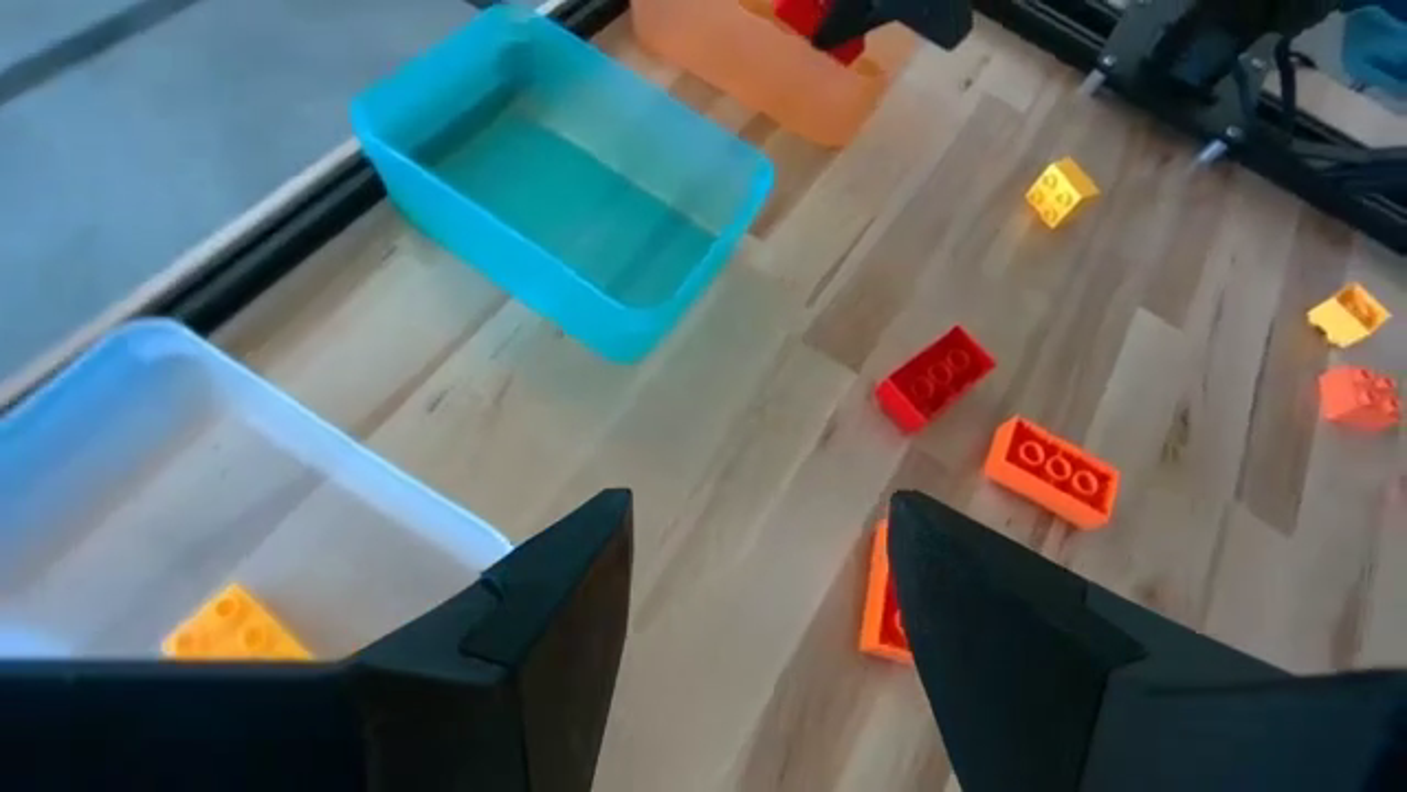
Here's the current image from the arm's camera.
length (the orange block at pixel (1043,465)) (mm): 70
the teal bin at pixel (579,185) camera depth (mm): 430
closer one (the orange block at pixel (1043,465), the yellow block at pixel (1350,315)): orange block
